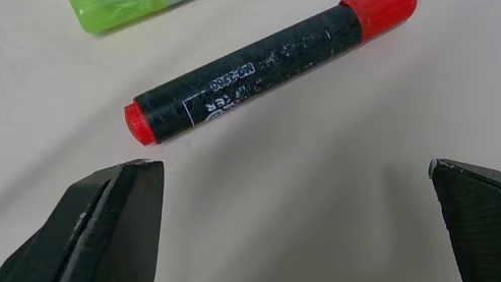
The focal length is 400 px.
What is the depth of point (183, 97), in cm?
12.8
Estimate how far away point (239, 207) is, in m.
0.130
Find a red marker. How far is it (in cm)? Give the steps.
Location: (269, 63)
Opposite edges: (262, 39), (283, 84)
Size in the image = sqrt((283 - 262)^2 + (84 - 39)^2) = 50 px
Physical size: about 1.8 cm
Depth = focal length * physical size / size in the image = 400 * 1.8 / 50 = 14.4 cm
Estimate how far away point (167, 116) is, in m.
0.126
